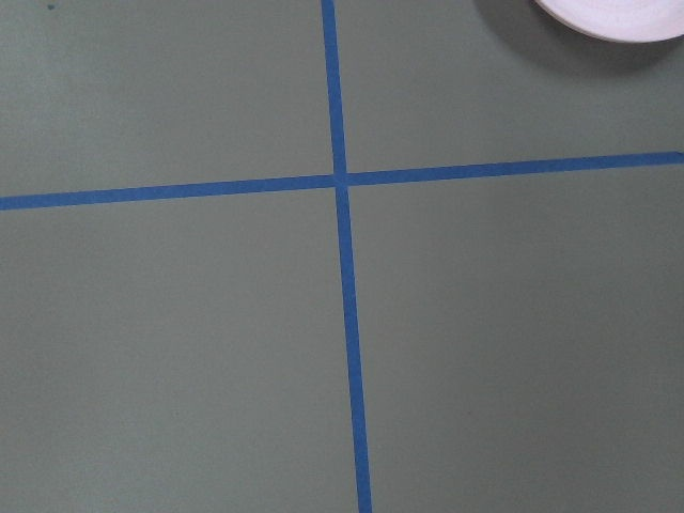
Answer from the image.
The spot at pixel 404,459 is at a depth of 0.381 metres.
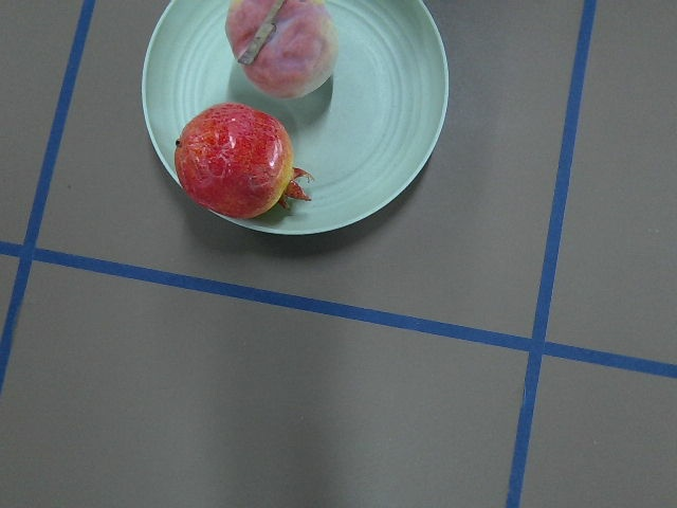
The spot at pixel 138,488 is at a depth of 0.375 metres.
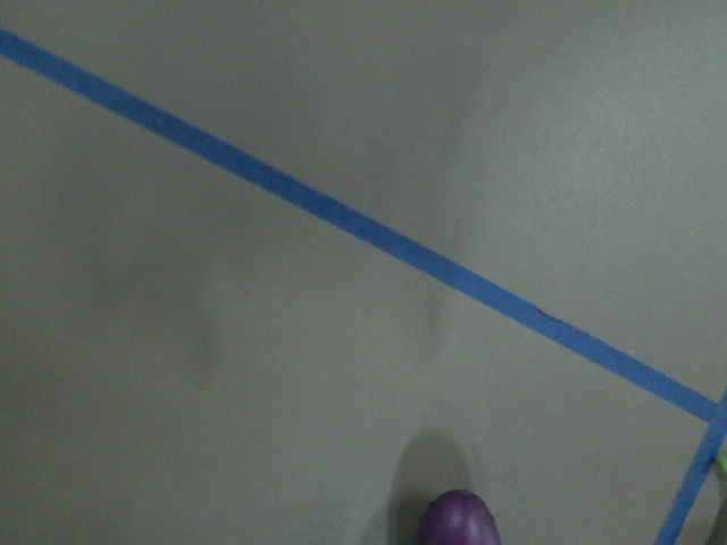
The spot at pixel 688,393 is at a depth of 0.231 metres.
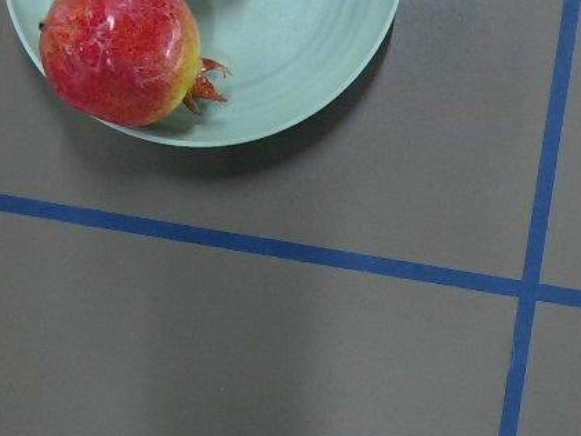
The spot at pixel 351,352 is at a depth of 0.378 metres.
